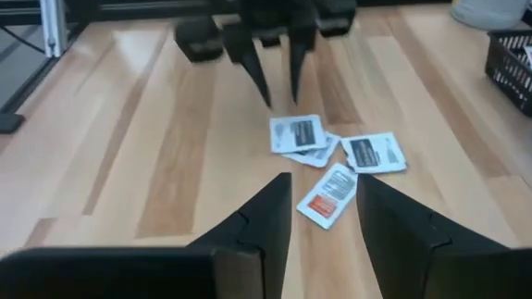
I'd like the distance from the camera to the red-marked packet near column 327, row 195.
About 10.6 inches from the camera.
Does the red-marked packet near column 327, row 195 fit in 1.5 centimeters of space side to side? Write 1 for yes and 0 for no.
0
